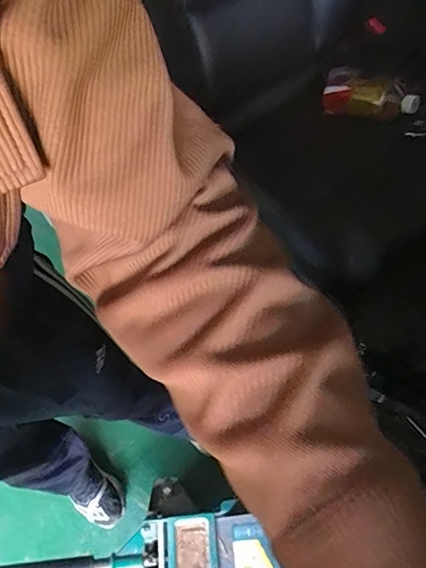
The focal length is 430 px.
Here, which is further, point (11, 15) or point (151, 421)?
point (151, 421)

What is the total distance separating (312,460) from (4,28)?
0.22 metres

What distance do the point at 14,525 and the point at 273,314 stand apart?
1.25 meters

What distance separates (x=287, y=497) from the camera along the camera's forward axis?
18.7 cm

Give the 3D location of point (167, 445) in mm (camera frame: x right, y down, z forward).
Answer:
(-126, 443, 1188)

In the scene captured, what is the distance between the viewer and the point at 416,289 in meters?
0.83

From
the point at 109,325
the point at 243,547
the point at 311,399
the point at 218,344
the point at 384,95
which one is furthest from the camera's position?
the point at 243,547

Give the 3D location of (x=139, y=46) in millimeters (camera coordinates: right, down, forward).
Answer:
(-37, -121, 216)

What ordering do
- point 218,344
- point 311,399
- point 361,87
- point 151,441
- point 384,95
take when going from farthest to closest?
point 151,441 → point 361,87 → point 384,95 → point 218,344 → point 311,399

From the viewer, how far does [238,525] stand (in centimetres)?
95.0

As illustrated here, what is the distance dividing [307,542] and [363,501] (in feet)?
0.10

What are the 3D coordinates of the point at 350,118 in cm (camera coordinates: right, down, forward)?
(25.3, -30.4, 77.6)

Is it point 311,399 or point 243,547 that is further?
point 243,547

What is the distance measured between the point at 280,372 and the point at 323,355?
24 mm

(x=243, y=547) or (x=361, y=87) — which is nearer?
(x=361, y=87)

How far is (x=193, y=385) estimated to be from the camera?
22.7 cm

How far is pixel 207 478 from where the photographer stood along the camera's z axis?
1.13m

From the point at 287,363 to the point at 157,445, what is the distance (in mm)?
1084

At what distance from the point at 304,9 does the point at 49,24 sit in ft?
2.67

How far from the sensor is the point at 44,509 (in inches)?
45.46

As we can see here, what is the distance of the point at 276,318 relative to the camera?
8.91 inches

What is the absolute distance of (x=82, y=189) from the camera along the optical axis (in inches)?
8.80

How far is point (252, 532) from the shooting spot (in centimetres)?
93.4
